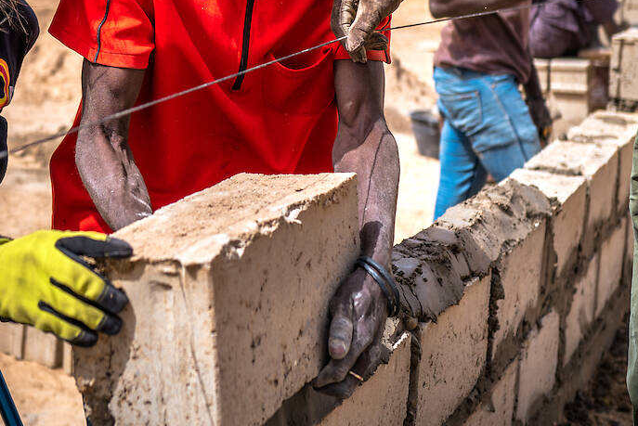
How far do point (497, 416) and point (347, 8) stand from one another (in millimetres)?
1531

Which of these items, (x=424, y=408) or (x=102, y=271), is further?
(x=424, y=408)

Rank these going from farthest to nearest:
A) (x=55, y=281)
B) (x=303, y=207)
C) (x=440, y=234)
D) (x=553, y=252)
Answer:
(x=553, y=252), (x=440, y=234), (x=303, y=207), (x=55, y=281)

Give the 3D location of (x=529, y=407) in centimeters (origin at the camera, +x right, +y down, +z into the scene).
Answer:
(72, 66, 345)

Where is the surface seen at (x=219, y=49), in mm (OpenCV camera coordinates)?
(-244, -401, 2297)

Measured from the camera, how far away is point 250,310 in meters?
1.56

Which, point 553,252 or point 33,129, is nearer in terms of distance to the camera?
point 553,252

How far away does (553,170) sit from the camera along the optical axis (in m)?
3.74

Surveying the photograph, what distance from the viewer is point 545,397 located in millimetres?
3626

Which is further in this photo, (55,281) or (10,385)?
(10,385)

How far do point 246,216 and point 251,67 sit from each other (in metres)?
0.78

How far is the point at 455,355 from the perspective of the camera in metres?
2.65

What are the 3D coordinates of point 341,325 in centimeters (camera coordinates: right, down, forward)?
(4, 21, 190)

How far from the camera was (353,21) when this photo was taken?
209 centimetres

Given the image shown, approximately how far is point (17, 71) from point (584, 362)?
2707 millimetres

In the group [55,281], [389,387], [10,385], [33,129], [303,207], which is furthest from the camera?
[33,129]

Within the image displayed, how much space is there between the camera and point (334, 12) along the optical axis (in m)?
2.12

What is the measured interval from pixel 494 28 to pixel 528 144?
1.82 feet

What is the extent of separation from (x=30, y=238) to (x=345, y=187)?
0.68m

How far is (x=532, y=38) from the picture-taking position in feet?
22.0

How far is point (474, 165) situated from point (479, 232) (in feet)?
6.03

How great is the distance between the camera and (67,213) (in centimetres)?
239

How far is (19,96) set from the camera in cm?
957
